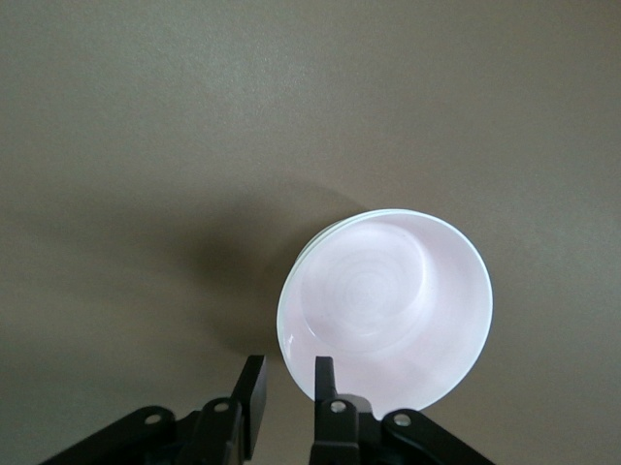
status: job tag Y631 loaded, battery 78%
1. Depth of the white bowl located at x=310, y=253 from the viewer? Answer in a sentence.
Looking through the camera, the white bowl located at x=310, y=253 is about 21.1 centimeters away.
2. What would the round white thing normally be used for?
Holding food or drink
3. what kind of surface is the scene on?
Plain, smooth greyish-brown surface
4. Camera-to-point x=539, y=77 range? Answer in a sentence.
Point x=539, y=77 sits 24.0 centimeters from the camera.
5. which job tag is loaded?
Y631
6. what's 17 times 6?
102
7. Please tell me the depth of point x=264, y=279 as seen from the camera. Answer in a sentence.
Point x=264, y=279 sits 23.4 centimeters from the camera.
8. what's the real distance point x=427, y=303 to the white bowl located at x=310, y=253
Answer in a sentence.
The straight-line distance between point x=427, y=303 and the white bowl located at x=310, y=253 is 8.7 centimeters.
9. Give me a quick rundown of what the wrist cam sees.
A round, white, open-topped container sits on a plain greyish-brown surface, with its shadow falling to the left. Two black gripper fingers come in from the bottom edge, one of them overlapping the container's rim. Nothing else is in view.
